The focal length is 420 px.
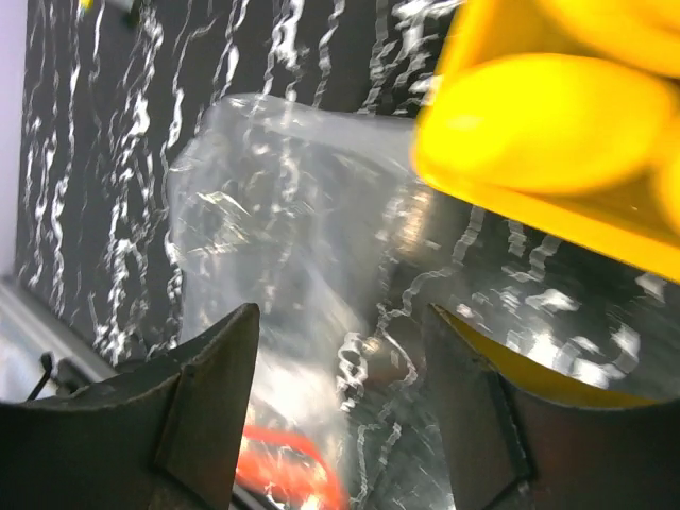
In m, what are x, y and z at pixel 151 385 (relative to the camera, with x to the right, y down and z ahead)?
(-0.036, 0.024, 0.077)

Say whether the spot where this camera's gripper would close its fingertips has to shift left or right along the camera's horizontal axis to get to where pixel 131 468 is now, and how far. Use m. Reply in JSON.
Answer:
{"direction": "left", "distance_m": 0.030}

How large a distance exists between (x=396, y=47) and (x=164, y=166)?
0.253 m

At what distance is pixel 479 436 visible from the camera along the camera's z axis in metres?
0.089

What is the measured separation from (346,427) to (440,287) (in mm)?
144

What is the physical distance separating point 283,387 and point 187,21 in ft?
1.098

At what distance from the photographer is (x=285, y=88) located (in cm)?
32.3

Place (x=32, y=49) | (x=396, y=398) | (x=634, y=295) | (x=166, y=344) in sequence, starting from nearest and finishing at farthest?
(x=634, y=295) < (x=396, y=398) < (x=166, y=344) < (x=32, y=49)

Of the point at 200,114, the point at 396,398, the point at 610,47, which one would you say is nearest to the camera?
the point at 610,47

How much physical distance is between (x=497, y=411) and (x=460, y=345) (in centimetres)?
2.5

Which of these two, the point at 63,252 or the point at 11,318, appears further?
the point at 11,318

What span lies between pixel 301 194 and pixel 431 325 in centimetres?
21.6

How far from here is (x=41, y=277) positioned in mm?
560

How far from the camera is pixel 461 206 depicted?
0.878 ft

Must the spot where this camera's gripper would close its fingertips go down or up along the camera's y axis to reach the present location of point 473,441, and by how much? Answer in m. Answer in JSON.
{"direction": "down", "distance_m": 0.022}

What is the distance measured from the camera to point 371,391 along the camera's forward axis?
32.0 cm

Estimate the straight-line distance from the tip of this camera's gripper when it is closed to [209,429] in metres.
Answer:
0.064

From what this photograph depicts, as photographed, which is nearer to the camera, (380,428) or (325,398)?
(380,428)

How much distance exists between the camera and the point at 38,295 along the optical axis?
0.571 m

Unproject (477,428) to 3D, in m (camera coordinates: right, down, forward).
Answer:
(0.029, 0.037, 0.090)

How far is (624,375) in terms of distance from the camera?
9.22 inches

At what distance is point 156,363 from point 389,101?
0.243m

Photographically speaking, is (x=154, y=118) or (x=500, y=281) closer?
(x=500, y=281)

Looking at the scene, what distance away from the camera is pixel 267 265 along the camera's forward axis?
356 millimetres

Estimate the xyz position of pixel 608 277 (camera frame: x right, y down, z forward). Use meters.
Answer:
(0.148, 0.010, 0.232)

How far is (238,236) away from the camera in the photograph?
1.210ft

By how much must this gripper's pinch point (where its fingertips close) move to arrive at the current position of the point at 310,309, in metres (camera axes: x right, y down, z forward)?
(-0.025, 0.021, 0.190)
